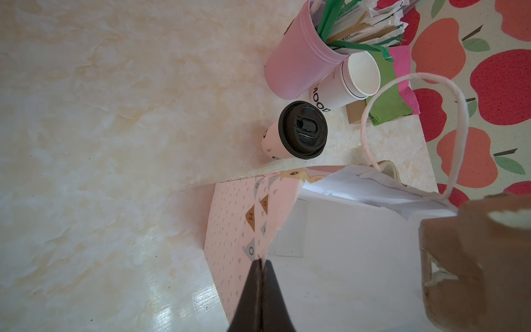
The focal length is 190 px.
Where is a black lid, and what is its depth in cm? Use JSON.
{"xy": [303, 129], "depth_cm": 28.5}
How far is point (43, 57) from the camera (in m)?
0.267
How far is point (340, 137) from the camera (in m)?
0.484
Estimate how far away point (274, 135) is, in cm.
30.7
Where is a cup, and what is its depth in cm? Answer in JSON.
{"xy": [351, 82], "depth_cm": 34.0}
